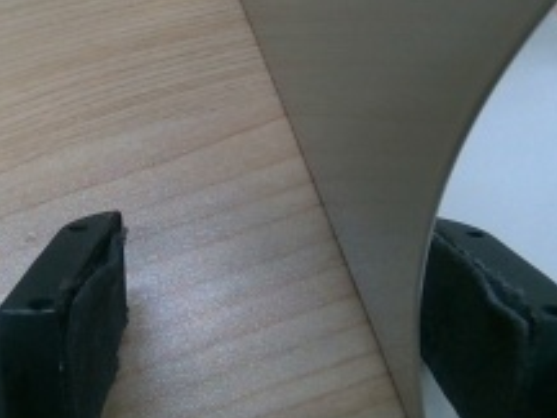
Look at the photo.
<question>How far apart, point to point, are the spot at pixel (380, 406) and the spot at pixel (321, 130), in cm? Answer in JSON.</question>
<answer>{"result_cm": 5.1}</answer>
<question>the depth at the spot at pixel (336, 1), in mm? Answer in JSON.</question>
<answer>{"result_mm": 87}</answer>
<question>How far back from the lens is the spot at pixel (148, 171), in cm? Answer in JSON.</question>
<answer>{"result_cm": 12.4}</answer>
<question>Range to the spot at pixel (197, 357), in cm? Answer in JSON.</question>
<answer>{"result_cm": 10.3}</answer>
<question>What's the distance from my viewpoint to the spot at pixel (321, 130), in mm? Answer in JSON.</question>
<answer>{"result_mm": 102}</answer>
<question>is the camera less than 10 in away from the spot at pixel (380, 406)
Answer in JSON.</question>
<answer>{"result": true}</answer>
